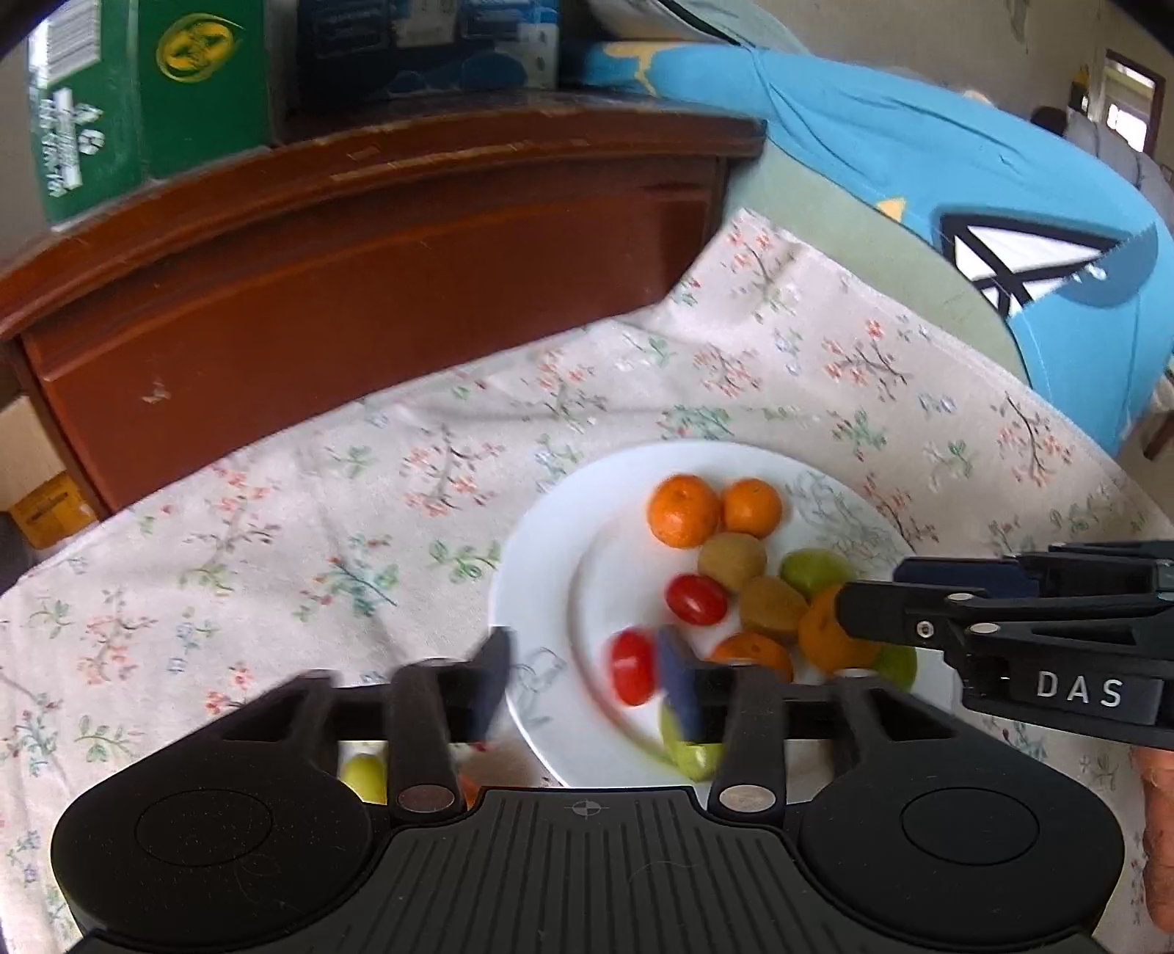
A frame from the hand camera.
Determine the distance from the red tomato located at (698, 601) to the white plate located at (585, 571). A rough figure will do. The distance is about 5 cm.
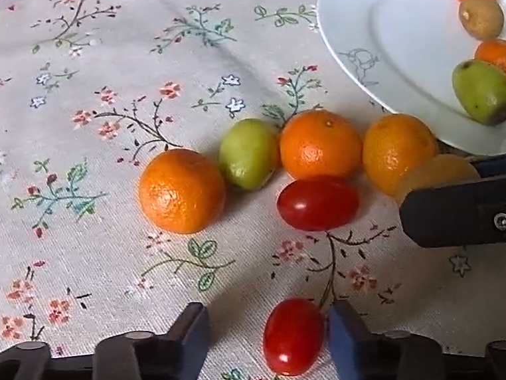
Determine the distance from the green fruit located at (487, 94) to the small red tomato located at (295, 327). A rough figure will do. The distance is about 14 cm.
